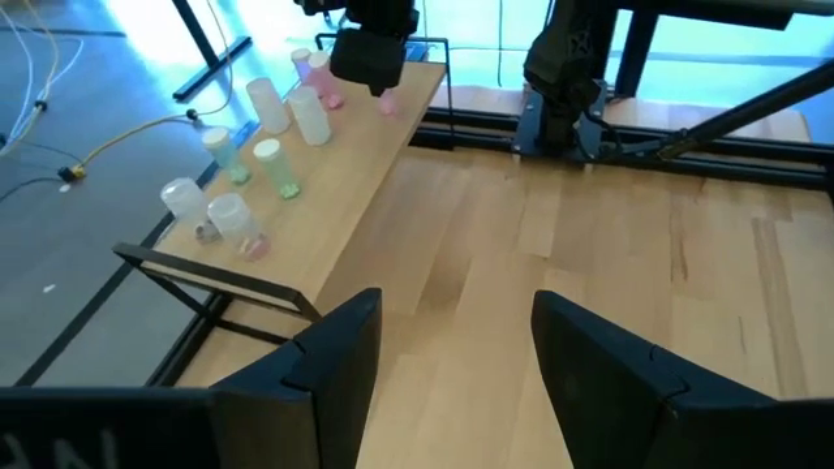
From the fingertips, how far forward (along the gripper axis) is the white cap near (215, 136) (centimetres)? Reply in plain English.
Measured along the approach axis, the fingertips are short of the white cap near (215, 136) by 34.7 centimetres.
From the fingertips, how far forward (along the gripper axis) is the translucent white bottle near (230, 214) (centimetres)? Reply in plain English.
Measured along the approach axis, the fingertips are short of the translucent white bottle near (230, 214) by 25.3 centimetres.
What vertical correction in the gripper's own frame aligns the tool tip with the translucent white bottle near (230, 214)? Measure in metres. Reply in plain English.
In the end effector's frame, the vertical correction needed to align with the translucent white bottle near (230, 214) is 0.049 metres down.
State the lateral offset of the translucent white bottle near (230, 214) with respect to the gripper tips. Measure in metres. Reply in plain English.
The lateral shift required before the jaws line up with the translucent white bottle near (230, 214) is 0.177 metres to the left.
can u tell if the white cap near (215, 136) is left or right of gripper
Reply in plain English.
To center on the white cap near (215, 136), the arm must translate left.
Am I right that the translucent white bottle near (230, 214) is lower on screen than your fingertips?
No.
